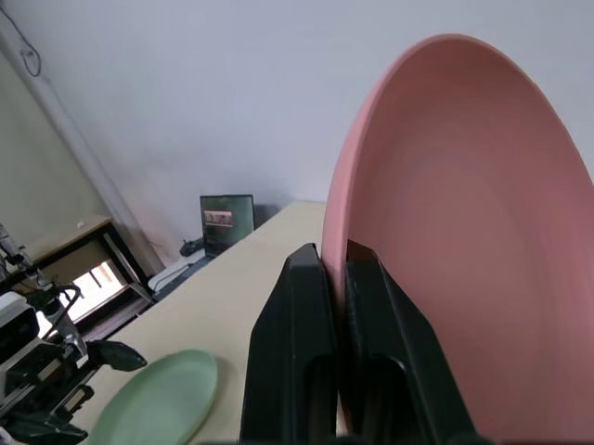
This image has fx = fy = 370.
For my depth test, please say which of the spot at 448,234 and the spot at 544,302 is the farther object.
The spot at 544,302

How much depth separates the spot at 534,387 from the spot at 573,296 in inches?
~0.9 inches

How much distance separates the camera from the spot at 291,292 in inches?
~2.8 inches

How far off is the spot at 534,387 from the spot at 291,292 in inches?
~5.9 inches

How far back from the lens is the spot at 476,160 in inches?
~6.5 inches

